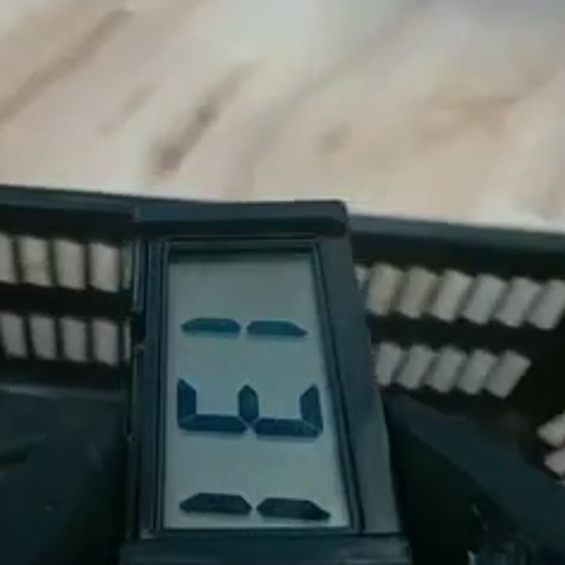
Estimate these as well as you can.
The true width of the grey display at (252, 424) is 22 millimeters.
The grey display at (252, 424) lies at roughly 98 millimeters from the camera.
